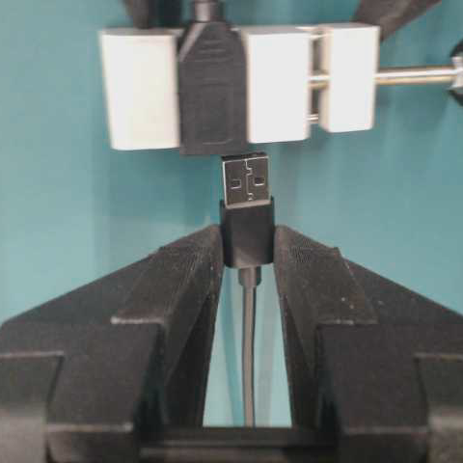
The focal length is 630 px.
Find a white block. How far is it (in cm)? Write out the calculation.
Position in the image: (139, 58)
Edge pixels: (137, 30), (142, 148)
Span in the image = sqrt((142 - 137)**2 + (148 - 30)**2) = 118 px
Real span ~ 2.7 cm
Depth = focal length * real span / span in the image = 630 * 2.7 / 118 = 14.4 cm
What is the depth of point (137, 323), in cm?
9.0
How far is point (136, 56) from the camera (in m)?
0.144
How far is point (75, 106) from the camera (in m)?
0.164
